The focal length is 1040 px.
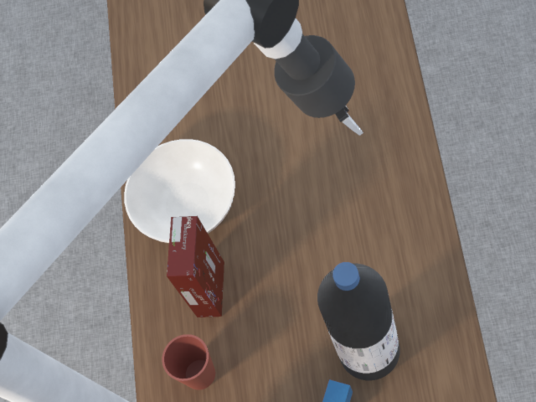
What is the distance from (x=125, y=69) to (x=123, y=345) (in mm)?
963

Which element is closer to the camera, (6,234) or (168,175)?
(6,234)

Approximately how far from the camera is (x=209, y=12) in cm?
99.9

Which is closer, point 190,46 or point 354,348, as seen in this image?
point 190,46

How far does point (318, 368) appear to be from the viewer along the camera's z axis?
1.503 m

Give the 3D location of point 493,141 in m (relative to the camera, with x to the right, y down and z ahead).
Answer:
(0.562, -0.147, 2.599)

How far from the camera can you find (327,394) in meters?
1.446

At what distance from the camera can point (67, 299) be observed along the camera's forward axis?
262.5 cm

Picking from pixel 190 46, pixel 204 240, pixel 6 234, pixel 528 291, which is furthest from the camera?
pixel 528 291

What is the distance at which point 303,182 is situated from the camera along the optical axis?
64.24 inches

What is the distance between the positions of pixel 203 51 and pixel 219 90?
0.773 metres

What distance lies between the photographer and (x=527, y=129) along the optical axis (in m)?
2.598

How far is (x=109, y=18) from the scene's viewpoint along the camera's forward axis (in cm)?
183.5

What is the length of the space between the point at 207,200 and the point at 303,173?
0.516ft

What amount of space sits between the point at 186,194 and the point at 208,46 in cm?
70.7

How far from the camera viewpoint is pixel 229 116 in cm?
170.6

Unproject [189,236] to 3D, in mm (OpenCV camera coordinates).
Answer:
(-107, 49, 1430)
